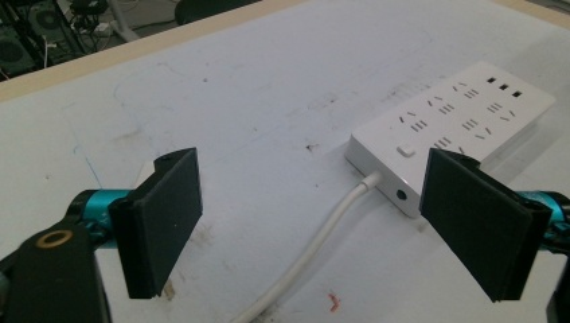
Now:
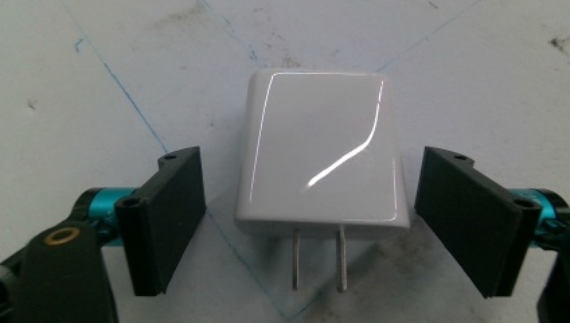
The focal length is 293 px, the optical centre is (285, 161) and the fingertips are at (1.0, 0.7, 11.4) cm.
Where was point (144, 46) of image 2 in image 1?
[107, 150]
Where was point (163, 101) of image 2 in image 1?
[110, 176]
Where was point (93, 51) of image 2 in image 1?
[82, 152]
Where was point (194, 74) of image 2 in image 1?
[128, 163]
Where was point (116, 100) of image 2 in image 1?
[88, 175]
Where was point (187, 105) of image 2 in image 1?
[121, 178]
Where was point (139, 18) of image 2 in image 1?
[107, 136]
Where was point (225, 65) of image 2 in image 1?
[143, 159]
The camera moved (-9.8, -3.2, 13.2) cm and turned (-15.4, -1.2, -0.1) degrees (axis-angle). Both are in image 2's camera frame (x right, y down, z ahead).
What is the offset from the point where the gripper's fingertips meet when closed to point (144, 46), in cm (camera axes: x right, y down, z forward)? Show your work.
In image 1: (107, 150)
Lens distortion: small
With the camera's turn undone = (107, 150) rotated by (15.4, 1.2, 0.1) degrees = (107, 69)
Disparity in x = 107 − 144 = -37 px
Pixels from centre = 107 − 285 = -178 px
Depth = (focal length × move right − pixels from centre × move ahead) ÷ disparity = (293 × (-9.8) − (-178) × 13.2) ÷ (-37) = (-2871.4 − (-2349.6)) ÷ (-37) = -521.8 ÷ (-37) = 14.1 cm
Right of the camera = (x − centre x) × depth ÷ focal length = (144 − 285) × 14.1 ÷ 293 = -6.8 cm
Down from the camera = (y − centre y) × depth ÷ focal length = (46 − 161) × 14.1 ÷ 293 = -5.5 cm
From the fingertips = (right, down, depth) − fingertips = (-6.8, -5.5, 14.1) − (1.0, 0.7, 11.4) = (-7.8, -6.2, 2.7) cm
Between the fingers? no
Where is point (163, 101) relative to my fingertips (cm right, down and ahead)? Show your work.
In image 1: (110, 176)
Lens distortion: small
With the camera's turn undone = (110, 176) rotated by (15.4, 1.2, 0.1) degrees = (114, 96)
Disparity in x = 114 − 163 = -49 px
Pixels from centre = 114 − 285 = -171 px
Depth = (focal length × move right − pixels from centre × move ahead) ÷ disparity = (293 × (-9.8) − (-171) × 13.2) ÷ (-49) = (-2871.4 − (-2257.2)) ÷ (-49) = -614.2 ÷ (-49) = 12.5 cm
Right of the camera = (x − centre x) × depth ÷ focal length = (163 − 285) × 12.5 ÷ 293 = -5.2 cm
Down from the camera = (y − centre y) × depth ÷ focal length = (101 − 161) × 12.5 ÷ 293 = -2.6 cm
From the fingertips = (right, down, depth) − fingertips = (-5.2, -2.6, 12.5) − (1.0, 0.7, 11.4) = (-6.2, -3.3, 1.1) cm
Between the fingers? no
